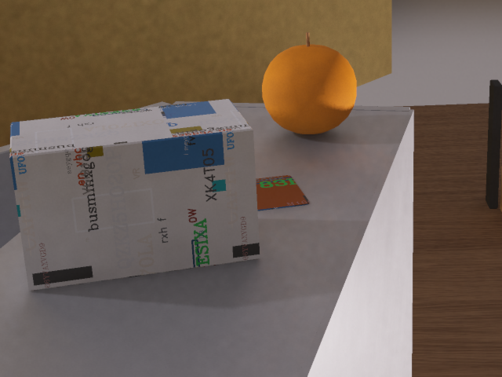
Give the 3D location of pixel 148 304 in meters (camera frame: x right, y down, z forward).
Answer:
(-0.051, 0.058, 0.489)

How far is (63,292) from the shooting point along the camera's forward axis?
50.6 cm

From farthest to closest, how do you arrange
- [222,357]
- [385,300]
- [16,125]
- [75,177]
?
1. [385,300]
2. [16,125]
3. [75,177]
4. [222,357]

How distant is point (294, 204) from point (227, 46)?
14.036 feet

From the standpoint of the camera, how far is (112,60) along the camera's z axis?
13.990ft

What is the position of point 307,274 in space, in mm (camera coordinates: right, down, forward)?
(29, 45, 511)

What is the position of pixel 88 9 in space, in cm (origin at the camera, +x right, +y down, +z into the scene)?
(-68.2, -75.1, 410.7)

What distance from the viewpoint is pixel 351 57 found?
5651 millimetres

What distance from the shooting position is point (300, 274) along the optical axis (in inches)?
20.14

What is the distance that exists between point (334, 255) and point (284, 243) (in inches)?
1.31

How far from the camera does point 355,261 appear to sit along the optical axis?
531 millimetres

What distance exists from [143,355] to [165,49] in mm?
4129

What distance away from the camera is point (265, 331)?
45.6cm

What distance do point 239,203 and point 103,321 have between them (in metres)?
0.097

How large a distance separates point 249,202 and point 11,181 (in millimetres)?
289

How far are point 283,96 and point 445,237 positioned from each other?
3.060 metres

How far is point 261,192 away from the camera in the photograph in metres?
0.625

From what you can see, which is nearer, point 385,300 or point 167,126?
point 167,126

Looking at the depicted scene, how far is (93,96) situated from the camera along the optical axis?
422.2 cm

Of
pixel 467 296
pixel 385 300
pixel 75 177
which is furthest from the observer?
pixel 467 296

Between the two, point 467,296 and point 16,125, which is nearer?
point 16,125

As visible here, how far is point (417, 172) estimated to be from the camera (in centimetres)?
434.5

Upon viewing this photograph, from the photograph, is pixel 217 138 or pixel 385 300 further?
pixel 385 300
